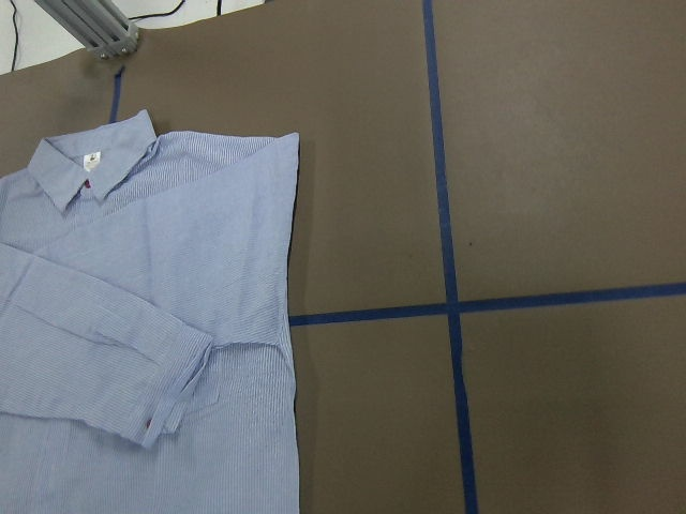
farther one between the spot at (617, 237) and the spot at (283, 58):
the spot at (283, 58)
depth gap the spot at (28, 28) vs the spot at (207, 399):
44 centimeters
3D dist the spot at (443, 467) to the spot at (617, 237):
24 centimeters
far object the spot at (443, 467) vs the spot at (212, 311):
the spot at (212, 311)
the spot at (283, 58)–the spot at (212, 311) distance:
30 centimeters
the spot at (207, 399) to the spot at (479, 208) straight line:
31 centimeters
range to the spot at (479, 208):
45 centimeters
